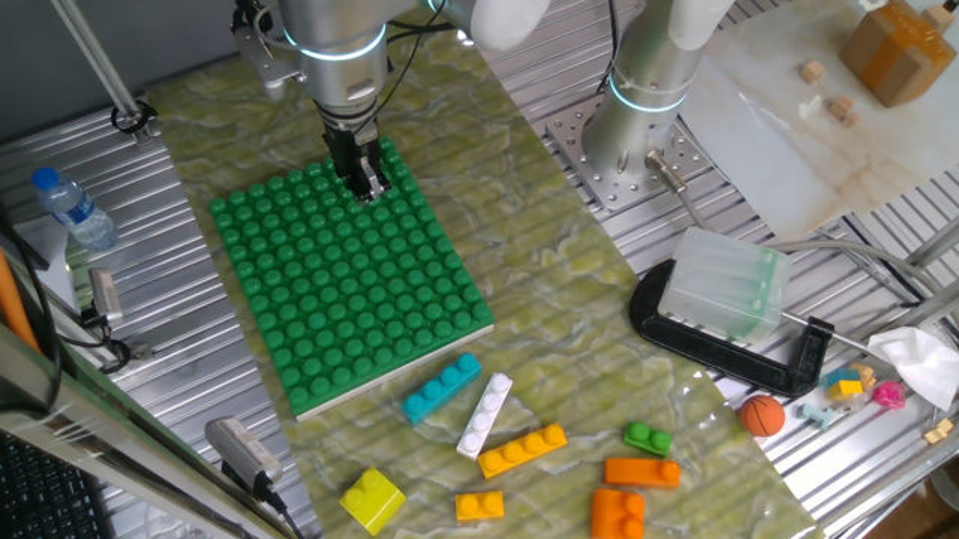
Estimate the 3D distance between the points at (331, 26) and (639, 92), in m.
0.565
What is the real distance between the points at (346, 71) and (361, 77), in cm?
2.0
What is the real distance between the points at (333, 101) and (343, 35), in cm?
9.4
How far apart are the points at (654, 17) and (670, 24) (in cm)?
3.0
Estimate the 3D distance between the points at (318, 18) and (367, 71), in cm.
8.9
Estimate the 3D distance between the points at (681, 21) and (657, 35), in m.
0.054
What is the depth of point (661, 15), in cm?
92.8
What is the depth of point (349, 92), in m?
0.723
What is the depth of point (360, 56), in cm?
69.5
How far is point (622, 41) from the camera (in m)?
1.035
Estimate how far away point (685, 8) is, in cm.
88.5
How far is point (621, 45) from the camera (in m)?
1.042
